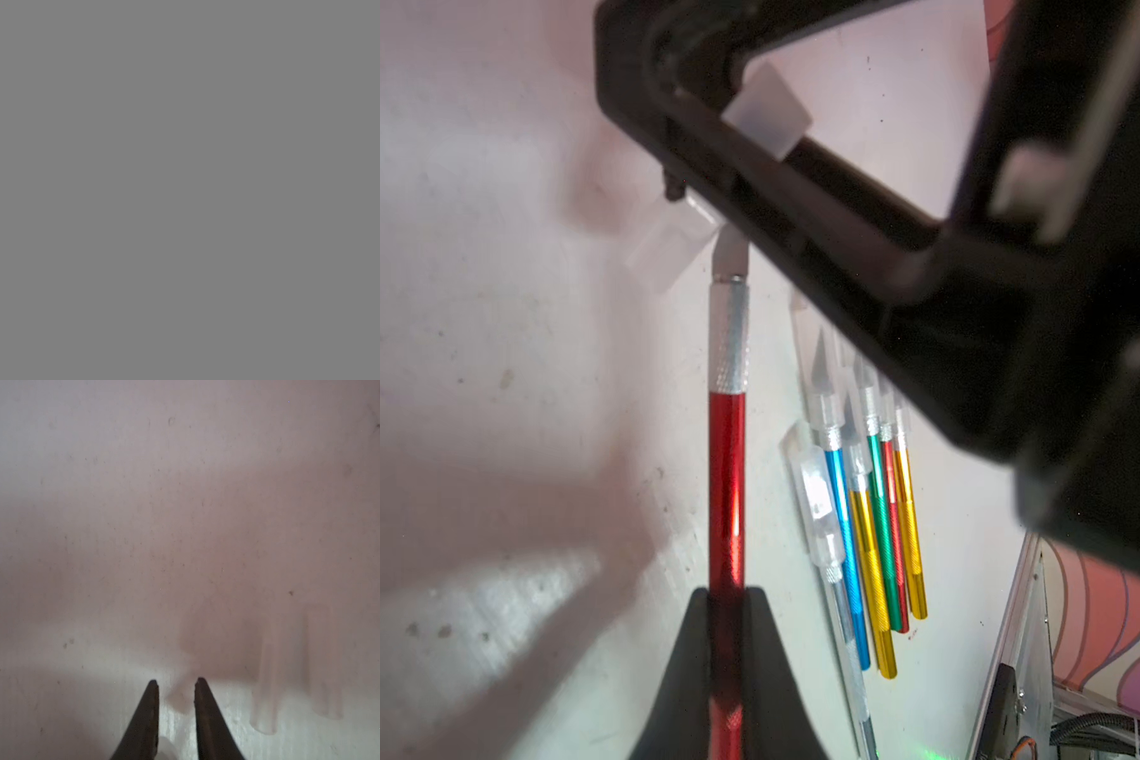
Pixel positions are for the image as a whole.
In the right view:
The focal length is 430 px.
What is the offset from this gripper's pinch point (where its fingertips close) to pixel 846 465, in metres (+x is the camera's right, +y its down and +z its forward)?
(0.041, -0.019, 0.072)

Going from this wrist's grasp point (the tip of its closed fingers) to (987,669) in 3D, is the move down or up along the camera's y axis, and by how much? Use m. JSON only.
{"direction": "down", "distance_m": 0.165}

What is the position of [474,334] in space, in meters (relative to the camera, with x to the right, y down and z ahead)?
(-0.050, -0.007, 0.069)

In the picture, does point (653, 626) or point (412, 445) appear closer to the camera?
point (412, 445)

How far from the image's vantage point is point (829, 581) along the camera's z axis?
0.158 meters

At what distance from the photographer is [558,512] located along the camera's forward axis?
0.084 metres

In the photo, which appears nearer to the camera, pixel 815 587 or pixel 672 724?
pixel 672 724

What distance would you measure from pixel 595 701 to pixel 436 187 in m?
0.101

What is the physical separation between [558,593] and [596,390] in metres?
0.040

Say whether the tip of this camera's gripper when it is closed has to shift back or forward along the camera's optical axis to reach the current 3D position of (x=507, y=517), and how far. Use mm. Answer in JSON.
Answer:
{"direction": "back", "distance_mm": 19}

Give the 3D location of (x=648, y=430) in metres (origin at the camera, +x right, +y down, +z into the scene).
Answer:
(-0.027, 0.011, 0.100)

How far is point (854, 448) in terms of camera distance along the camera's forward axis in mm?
167

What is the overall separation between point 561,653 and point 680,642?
3.0cm

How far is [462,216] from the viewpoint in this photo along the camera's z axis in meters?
0.067

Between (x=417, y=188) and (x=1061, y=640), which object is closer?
(x=417, y=188)

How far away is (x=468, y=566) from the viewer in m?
0.071

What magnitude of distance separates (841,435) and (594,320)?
10.7cm

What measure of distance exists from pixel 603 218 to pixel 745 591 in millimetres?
79

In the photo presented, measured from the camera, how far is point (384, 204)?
0.059 meters

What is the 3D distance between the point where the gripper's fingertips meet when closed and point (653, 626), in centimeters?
2.1

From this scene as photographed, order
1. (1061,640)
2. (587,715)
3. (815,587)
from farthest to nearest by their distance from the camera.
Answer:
1. (1061,640)
2. (815,587)
3. (587,715)

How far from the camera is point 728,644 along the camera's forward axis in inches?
3.22

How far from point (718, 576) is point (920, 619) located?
19.4 centimetres

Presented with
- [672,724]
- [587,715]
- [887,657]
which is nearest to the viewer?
[672,724]

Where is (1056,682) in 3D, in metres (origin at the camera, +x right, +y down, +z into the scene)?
(0.402, 0.387, 0.626)

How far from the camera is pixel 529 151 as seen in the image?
0.074 m

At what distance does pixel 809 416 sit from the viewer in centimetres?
15.7
